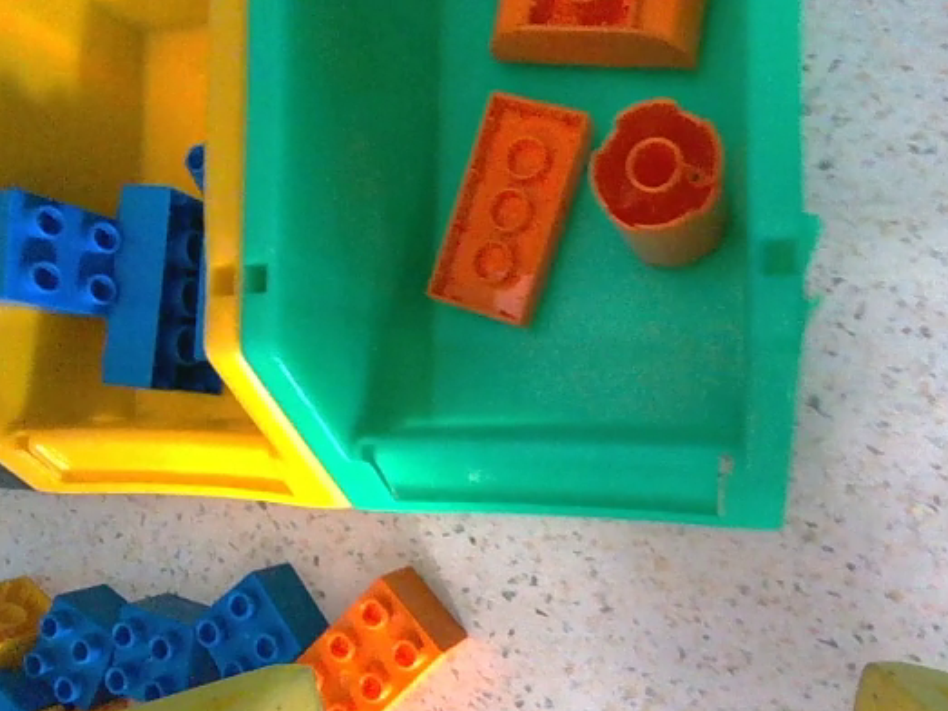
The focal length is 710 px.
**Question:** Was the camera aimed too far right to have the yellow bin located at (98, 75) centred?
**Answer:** Yes.

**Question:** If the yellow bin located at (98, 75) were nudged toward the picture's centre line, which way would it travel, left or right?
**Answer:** Right.

